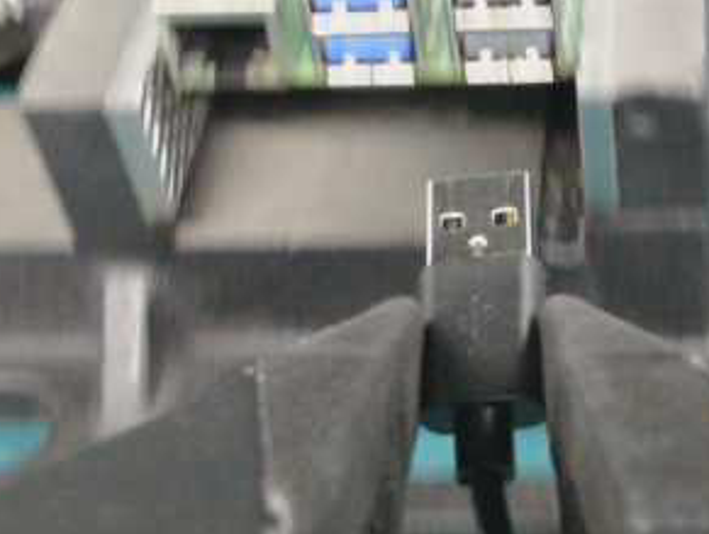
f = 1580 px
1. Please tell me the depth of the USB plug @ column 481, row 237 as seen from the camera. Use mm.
168
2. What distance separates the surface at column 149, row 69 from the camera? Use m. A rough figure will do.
0.21
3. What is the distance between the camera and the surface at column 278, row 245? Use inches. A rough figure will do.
9
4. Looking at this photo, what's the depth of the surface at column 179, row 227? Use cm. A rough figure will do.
23
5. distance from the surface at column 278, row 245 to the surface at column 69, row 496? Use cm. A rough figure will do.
13
